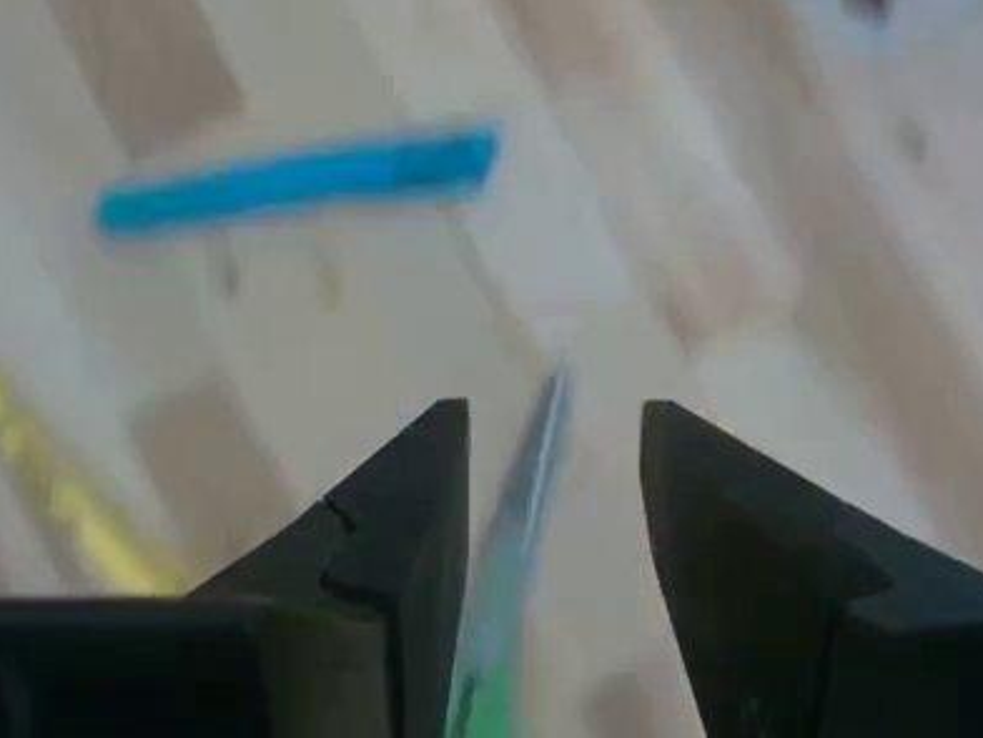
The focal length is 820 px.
> Which of the green-handled scissors located at (x=495, y=601) or the yellow marker located at (x=56, y=485) does not have the other one to its left, from the camera's view?
The yellow marker
> Moving rightward in the image from the yellow marker located at (x=56, y=485), is the gripper heading away from or toward the green-handled scissors located at (x=495, y=601)?
Toward
